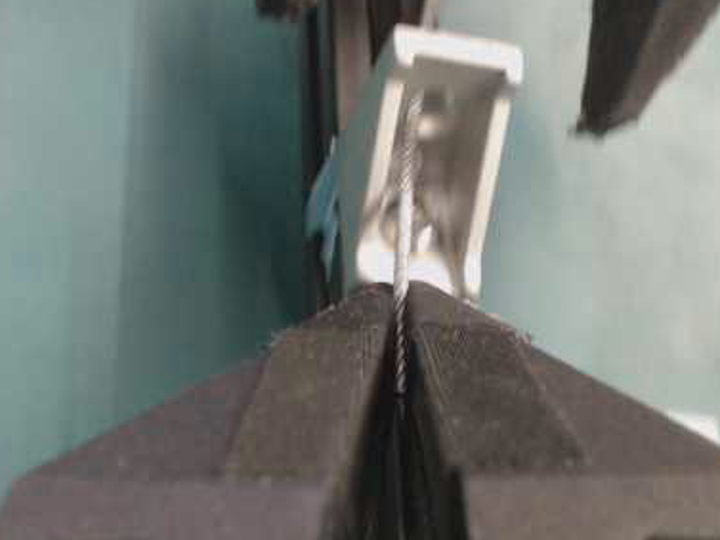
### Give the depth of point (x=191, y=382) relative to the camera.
19.8 centimeters

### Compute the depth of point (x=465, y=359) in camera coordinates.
12.8 centimeters

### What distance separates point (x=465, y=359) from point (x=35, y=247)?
10.0 centimeters

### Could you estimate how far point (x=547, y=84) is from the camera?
26.1 centimeters

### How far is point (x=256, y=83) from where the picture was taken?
23.6 centimeters

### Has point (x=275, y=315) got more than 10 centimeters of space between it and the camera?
yep

